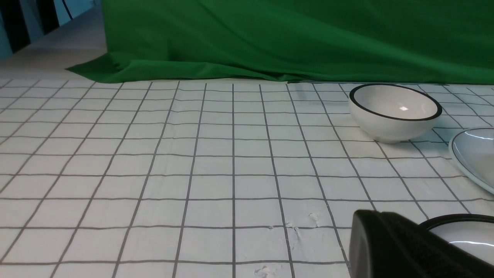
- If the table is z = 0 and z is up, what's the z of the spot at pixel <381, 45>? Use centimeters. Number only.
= 6.6
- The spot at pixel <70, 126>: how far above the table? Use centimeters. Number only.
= 0.0
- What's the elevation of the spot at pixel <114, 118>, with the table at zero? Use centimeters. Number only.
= 0.0
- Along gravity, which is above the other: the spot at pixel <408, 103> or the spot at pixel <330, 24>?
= spot at pixel <330, 24>
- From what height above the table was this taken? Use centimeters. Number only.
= 23.8
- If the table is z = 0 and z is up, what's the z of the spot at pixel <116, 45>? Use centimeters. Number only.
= 4.9
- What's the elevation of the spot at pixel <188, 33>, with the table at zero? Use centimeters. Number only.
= 7.4
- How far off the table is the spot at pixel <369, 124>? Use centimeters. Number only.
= 3.3
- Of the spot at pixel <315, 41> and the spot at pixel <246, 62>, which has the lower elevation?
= spot at pixel <246, 62>
